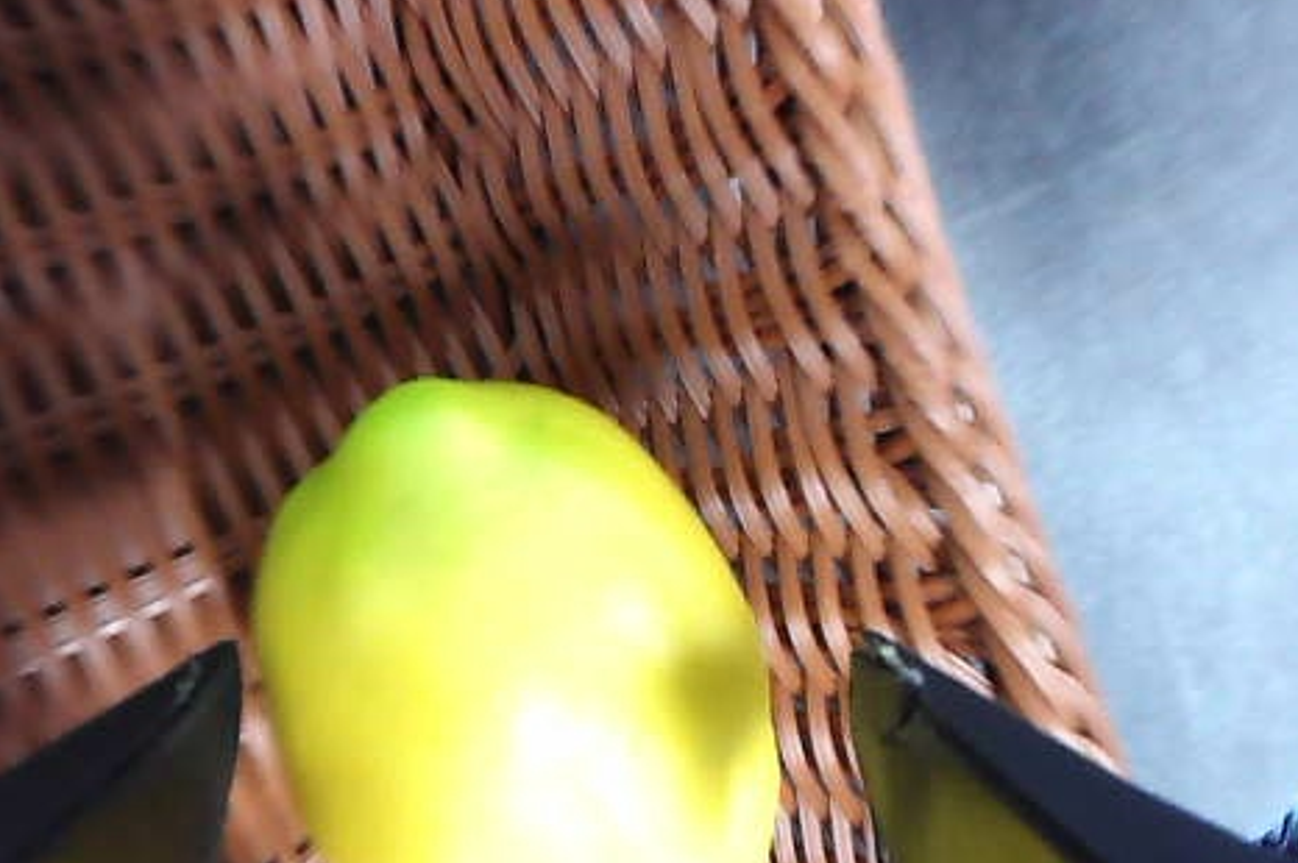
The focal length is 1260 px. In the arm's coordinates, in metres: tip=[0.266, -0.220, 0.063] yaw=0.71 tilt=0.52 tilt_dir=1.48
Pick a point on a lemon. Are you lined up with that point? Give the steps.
Lemon: at (513, 691)
Going straight down, the gripper lands at: (549, 680)
Offset right in the image ≈ -0.007 m
Offset up in the image ≈ 0.001 m
Image right, in the arm's axes = (cos(yaw), sin(yaw)) = (cos(0.71), sin(0.71)) = (0.758, 0.652)
Image up, in the arm's axes = (-sin(yaw), cos(yaw)) = (-0.652, 0.758)
Move = offset right × image right + offset up × image up = -0.007 × (0.758, 0.652) + 0.001 × (-0.652, 0.758) = (-0.006, -0.004) m
Target = tip + move = (0.266, -0.220) + (-0.006, -0.004) = (0.260, -0.224) m
Length of the move = √((-0.006)² + (-0.004)²) = 0.007 m
Lined up (within 0.02 m)? 0.007 < 0.02, so yes
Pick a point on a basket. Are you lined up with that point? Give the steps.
Basket: at (196, 173)
Going straight down, the gripper lands at: (549, 680)
Offset right in the image ≈ -0.031 m
Offset up in the image ≈ 0.059 m
Image right, in the arm's axes = (cos(yaw), sin(yaw)) = (cos(0.71), sin(0.71)) = (0.758, 0.652)
Image up, in the arm's axes = (-sin(yaw), cos(yaw)) = (-0.652, 0.758)
Move = offset right × image right + offset up × image up = -0.031 × (0.758, 0.652) + 0.059 × (-0.652, 0.758) = (-0.062, 0.025) m
Target = tip + move = (0.266, -0.220) + (-0.062, 0.025) = (0.204, -0.195) m
Length of the move = √((-0.062)² + 0.025²) = 0.067 m
Lined up (within 0.02 m)? 0.067 ≥ 0.02, so no
